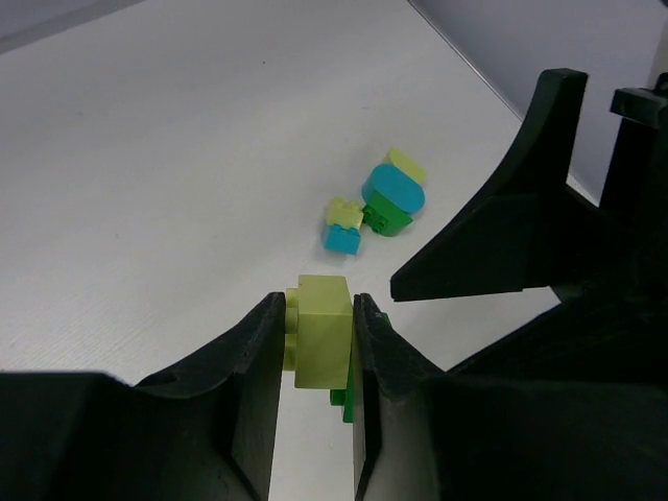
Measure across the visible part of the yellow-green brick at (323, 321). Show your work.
Real span ≈ 4.2 cm
Opposite edges: (322, 388), (325, 276)
Span in the image = √((325 - 322)² + (388 - 276)²) = 112 px
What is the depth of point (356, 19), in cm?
51.5
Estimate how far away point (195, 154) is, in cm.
40.2
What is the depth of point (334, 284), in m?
0.155
